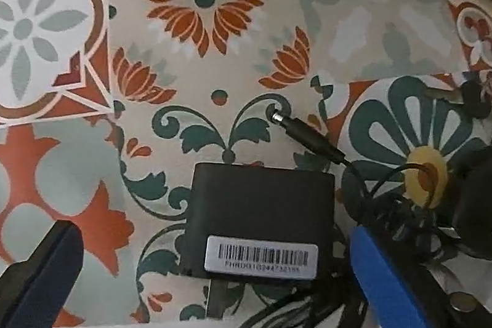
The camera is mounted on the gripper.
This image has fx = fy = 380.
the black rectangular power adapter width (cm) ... 5.1
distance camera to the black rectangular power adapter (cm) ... 12.3
